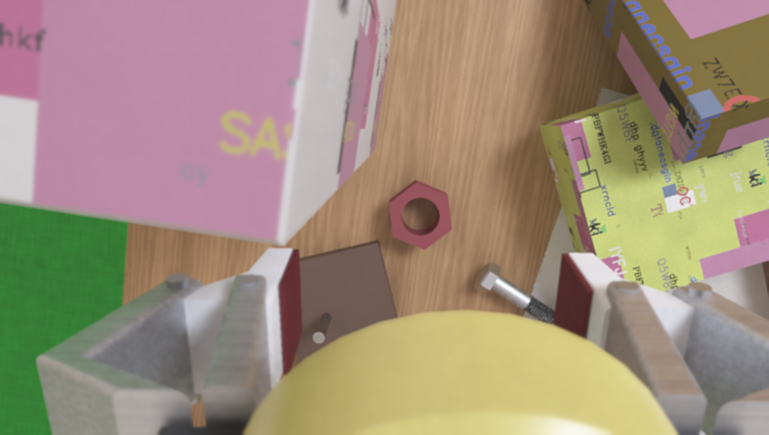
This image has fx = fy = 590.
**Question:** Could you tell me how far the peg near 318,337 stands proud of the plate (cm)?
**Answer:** Approx. 3.1 centimeters

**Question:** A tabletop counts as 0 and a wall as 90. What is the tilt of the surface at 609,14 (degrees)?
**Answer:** Approx. 90°

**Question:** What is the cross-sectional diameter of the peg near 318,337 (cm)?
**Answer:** Approx. 0.6 centimeters

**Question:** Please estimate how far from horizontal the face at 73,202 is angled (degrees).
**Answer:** Approx. 0°

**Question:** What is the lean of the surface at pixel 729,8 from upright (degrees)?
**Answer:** Approx. 51°

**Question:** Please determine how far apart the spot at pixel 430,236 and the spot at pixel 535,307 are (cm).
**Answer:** Approx. 7.3 centimeters

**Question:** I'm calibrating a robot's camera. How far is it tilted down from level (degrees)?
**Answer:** Approx. 81°

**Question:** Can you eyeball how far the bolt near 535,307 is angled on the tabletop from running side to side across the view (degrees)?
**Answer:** Approx. 33°

